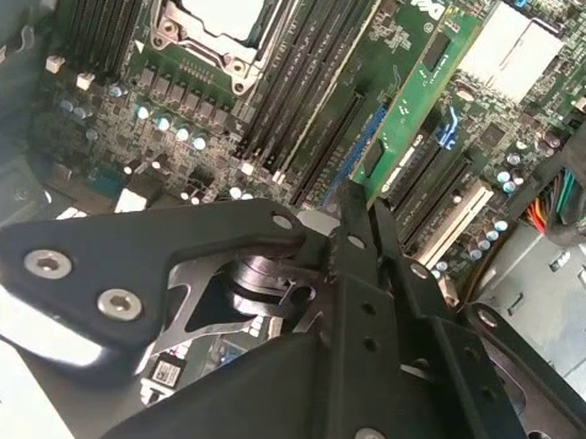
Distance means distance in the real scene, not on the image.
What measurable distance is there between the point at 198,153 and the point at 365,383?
0.942 feet

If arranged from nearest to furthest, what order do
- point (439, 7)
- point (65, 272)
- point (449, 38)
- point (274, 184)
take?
point (65, 272) < point (449, 38) < point (439, 7) < point (274, 184)

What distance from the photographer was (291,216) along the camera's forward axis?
124 millimetres

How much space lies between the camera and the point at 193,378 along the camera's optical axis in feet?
0.843

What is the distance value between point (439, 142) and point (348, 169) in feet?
0.195

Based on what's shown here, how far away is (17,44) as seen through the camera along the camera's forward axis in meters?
0.299

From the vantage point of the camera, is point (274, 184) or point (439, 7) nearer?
point (439, 7)

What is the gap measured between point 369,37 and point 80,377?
265mm

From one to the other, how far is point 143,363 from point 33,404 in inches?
0.62

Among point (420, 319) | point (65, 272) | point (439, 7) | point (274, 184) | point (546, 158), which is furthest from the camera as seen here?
point (274, 184)

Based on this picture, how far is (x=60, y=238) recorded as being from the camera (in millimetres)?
82

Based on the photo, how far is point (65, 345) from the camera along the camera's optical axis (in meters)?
0.070

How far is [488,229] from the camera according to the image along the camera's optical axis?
1.076ft

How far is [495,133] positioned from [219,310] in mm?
252

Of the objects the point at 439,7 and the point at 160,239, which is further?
the point at 439,7

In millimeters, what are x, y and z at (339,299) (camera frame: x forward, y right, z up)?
(94, 9, -16)

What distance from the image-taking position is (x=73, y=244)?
82 mm

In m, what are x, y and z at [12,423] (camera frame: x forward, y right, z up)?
(0.077, -0.044, -0.032)

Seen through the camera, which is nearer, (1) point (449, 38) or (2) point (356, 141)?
(1) point (449, 38)

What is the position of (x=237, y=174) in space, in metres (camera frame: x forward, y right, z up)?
(0.345, -0.038, 0.031)

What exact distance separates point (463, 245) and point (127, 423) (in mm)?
313

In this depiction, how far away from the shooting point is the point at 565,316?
24.6 cm

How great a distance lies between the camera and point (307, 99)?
0.309m
